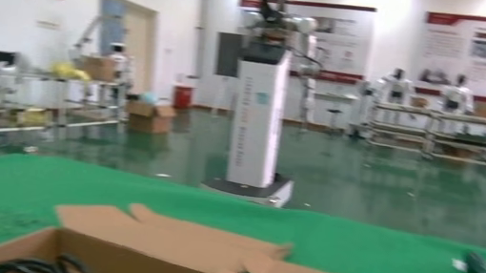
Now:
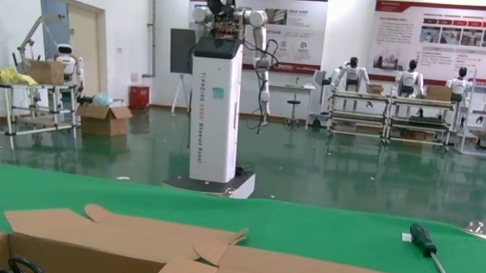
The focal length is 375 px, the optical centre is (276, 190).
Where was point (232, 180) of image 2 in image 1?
[269, 186]
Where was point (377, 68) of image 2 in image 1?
[423, 81]
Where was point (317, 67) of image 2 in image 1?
[361, 77]
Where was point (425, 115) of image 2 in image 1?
[470, 132]
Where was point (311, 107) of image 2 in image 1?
[351, 117]
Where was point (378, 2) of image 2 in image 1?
[429, 14]
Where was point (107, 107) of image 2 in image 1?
[151, 105]
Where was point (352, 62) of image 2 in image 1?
[397, 74]
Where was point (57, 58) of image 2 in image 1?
[110, 56]
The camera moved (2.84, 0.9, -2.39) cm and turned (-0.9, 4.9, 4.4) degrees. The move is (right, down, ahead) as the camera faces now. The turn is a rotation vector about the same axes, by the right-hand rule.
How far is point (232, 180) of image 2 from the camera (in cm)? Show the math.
In image 1: (269, 186)
Lens distortion: small
With the camera's turn undone = (269, 186) rotated by (0.9, -4.9, -4.4) degrees = (236, 182)
Parallax in x = 236 - 232 = 4 px, too small to triangulate
Depth ~ 269.7 cm
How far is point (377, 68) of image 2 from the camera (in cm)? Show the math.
In image 1: (423, 81)
Lens distortion: small
With the camera's turn undone = (423, 81) rotated by (0.9, -4.9, -4.4) degrees = (379, 68)
Parallax in x = 379 - 377 = 2 px, too small to triangulate
Depth ~ 624.9 cm
